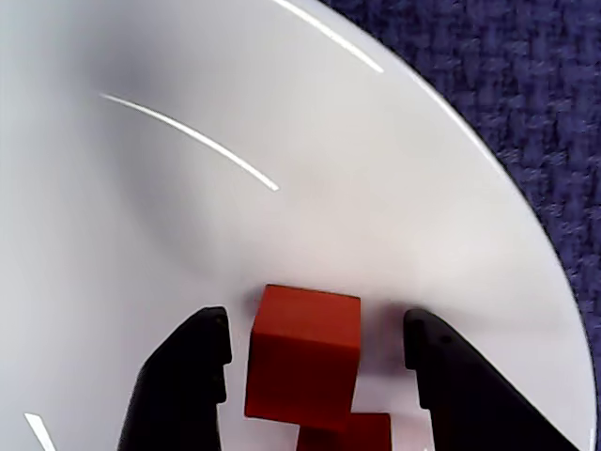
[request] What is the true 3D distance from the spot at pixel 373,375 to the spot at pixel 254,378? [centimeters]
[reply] Straight line: 3.4 centimeters.
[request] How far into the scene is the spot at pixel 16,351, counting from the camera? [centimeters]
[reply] It's 12.9 centimeters away.
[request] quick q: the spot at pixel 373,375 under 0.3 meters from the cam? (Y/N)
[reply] Y
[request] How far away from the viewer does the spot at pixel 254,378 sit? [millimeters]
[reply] Maybe 97 millimeters.
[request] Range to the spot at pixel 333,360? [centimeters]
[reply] Estimated at 9.6 centimeters.
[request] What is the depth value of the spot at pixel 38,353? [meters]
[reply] It's 0.128 meters away.
